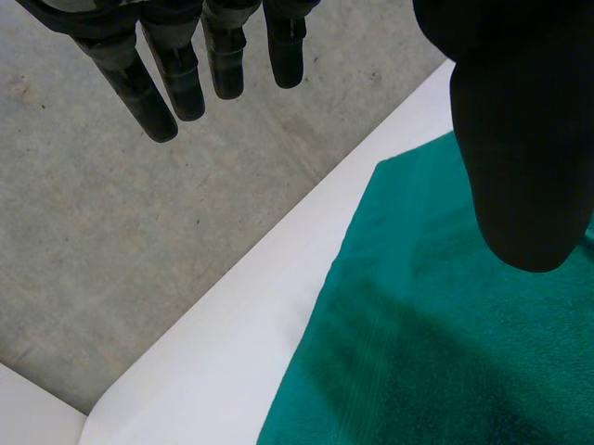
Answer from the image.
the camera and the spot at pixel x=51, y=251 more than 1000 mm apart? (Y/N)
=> N
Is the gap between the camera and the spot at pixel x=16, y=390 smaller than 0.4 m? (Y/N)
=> N
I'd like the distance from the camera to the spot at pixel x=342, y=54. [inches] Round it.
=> around 26 in
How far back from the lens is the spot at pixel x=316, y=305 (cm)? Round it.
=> around 36 cm
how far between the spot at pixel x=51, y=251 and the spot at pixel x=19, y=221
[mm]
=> around 62 mm
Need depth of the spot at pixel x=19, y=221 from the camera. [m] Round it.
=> around 0.54 m
